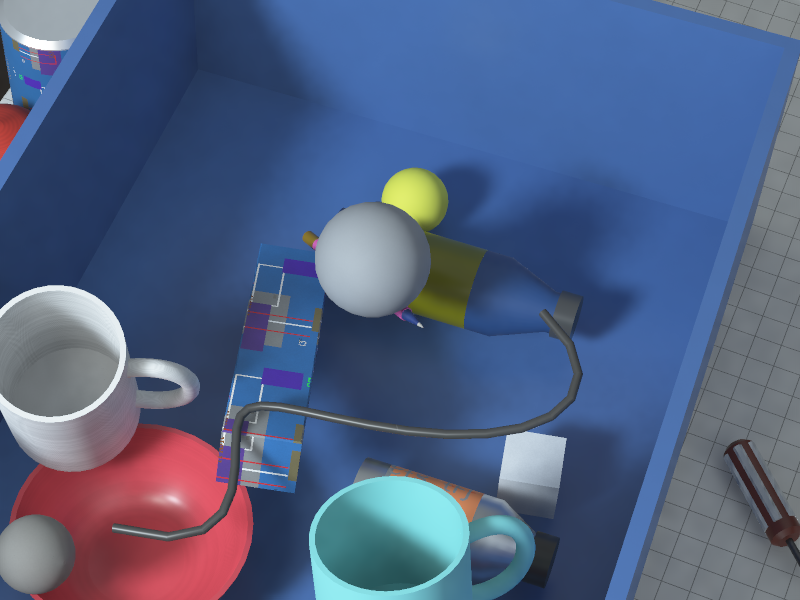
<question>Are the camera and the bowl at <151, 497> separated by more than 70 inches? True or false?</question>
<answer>false</answer>
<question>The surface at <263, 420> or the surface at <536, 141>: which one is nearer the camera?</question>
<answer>the surface at <263, 420></answer>
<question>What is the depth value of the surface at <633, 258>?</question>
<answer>~51.9 inches</answer>
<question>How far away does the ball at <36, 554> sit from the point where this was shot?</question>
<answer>~42.6 inches</answer>
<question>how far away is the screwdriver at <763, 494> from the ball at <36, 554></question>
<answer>~16.6 inches</answer>
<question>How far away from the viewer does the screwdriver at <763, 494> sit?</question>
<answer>~47.1 inches</answer>
